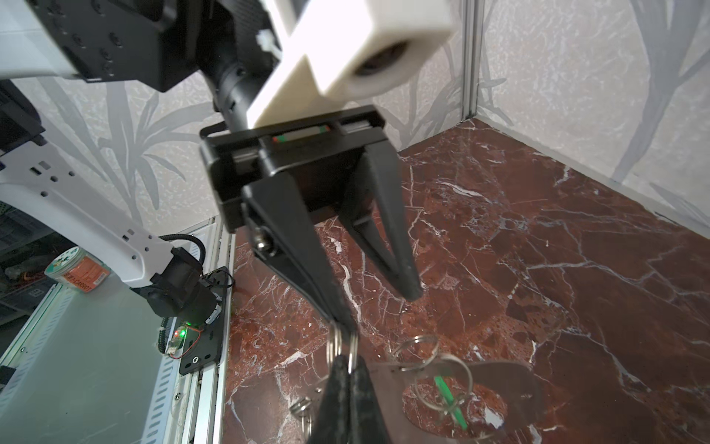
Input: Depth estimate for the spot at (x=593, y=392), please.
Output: 27.1 centimeters.
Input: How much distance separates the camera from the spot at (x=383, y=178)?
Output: 13.3 centimeters.
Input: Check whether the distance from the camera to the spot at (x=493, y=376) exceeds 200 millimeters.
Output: Yes.
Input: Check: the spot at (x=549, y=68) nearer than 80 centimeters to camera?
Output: Yes.
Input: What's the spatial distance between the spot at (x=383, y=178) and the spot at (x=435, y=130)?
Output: 72.8 centimeters.
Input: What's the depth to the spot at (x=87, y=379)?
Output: 47.2 centimeters.
